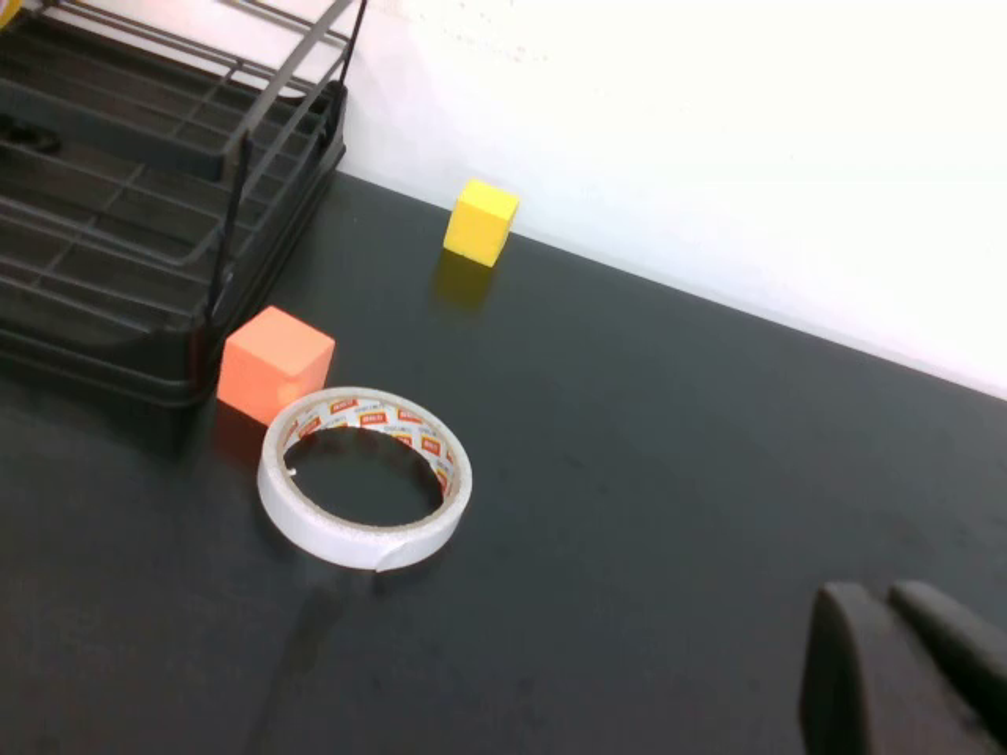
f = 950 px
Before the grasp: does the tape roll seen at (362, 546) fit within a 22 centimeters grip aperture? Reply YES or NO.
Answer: YES
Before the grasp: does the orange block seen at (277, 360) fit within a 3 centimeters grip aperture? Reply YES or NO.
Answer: NO
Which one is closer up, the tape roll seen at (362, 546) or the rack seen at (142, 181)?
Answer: The tape roll
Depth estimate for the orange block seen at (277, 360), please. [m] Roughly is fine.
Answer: 0.43 meters
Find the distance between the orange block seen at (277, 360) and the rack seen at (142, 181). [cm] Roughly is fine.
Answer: 19 centimeters
